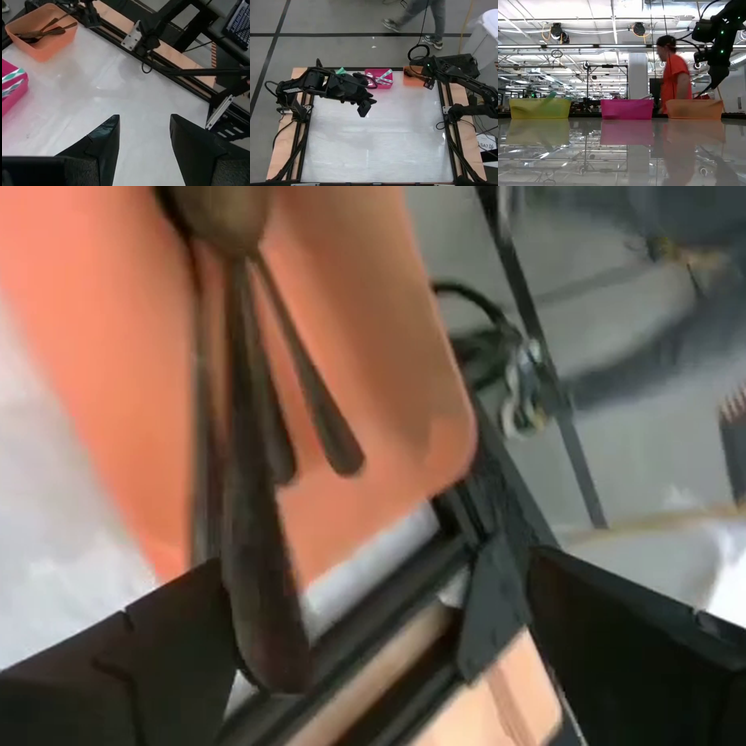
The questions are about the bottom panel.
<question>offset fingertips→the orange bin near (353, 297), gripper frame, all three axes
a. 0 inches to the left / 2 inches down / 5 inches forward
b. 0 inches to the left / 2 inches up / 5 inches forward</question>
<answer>b. 0 inches to the left / 2 inches up / 5 inches forward</answer>
